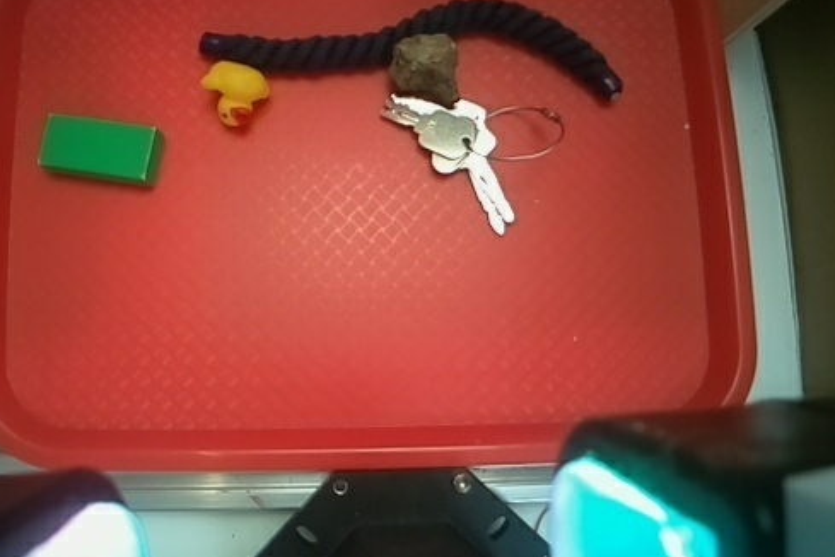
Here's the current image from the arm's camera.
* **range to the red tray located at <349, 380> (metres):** 0.289
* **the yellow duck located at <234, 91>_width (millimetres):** 29
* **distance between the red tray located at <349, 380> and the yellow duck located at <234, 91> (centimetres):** 15.6
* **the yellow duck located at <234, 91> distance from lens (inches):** 11.0
